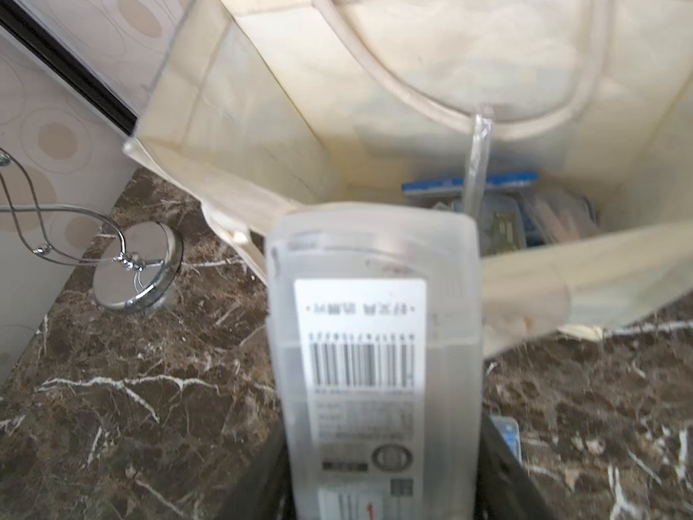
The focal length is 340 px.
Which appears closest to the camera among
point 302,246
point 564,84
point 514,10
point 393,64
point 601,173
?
point 302,246

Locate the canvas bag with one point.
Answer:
(583, 277)

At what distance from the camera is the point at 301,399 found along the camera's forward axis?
0.073 m

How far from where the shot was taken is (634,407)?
308 mm

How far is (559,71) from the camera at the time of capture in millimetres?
235

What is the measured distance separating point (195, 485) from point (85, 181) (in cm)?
56.5

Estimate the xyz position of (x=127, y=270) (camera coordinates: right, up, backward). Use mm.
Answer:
(-337, -13, -574)

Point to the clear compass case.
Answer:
[374,318]

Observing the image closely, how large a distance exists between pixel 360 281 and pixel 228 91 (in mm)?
279

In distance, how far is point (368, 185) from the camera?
467 millimetres

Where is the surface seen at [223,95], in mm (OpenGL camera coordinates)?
(-98, 125, -283)

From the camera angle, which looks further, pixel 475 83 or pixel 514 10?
pixel 475 83

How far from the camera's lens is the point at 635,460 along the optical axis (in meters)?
0.294

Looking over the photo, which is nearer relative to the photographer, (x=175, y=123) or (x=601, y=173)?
(x=175, y=123)

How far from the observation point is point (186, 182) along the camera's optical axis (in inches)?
8.74

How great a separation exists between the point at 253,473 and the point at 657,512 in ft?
1.265

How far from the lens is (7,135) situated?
0.593 metres

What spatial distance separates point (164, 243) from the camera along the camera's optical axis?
1.886 ft

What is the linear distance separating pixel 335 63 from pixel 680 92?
0.849 feet
